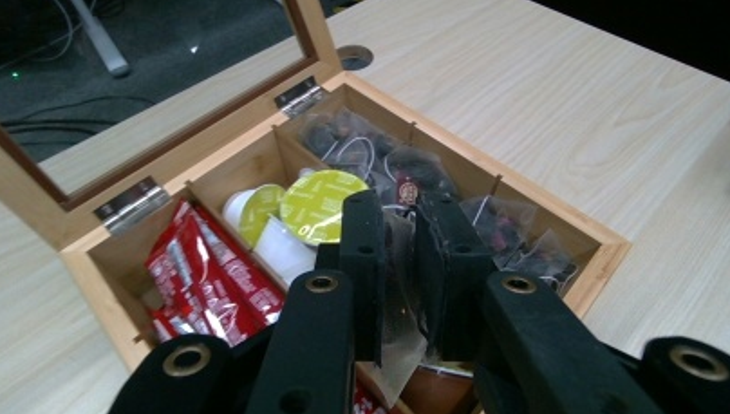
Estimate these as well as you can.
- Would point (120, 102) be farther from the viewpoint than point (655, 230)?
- Yep.
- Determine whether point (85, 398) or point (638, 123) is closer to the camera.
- Point (85, 398).
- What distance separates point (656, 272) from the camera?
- Approximately 11.3 inches.
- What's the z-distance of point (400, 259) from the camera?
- Approximately 4.3 inches.
